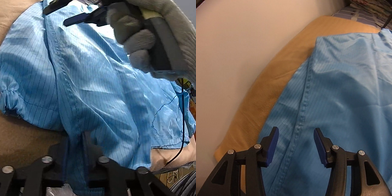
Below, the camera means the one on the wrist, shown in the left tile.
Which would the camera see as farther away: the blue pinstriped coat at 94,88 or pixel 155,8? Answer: the blue pinstriped coat at 94,88
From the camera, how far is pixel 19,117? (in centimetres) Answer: 10.4 centimetres
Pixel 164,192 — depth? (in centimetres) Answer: 4.7 centimetres
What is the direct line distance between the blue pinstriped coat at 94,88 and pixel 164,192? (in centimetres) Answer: 13.3 centimetres
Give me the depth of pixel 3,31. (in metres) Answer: 0.142 metres
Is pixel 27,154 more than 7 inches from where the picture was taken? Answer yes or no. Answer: no
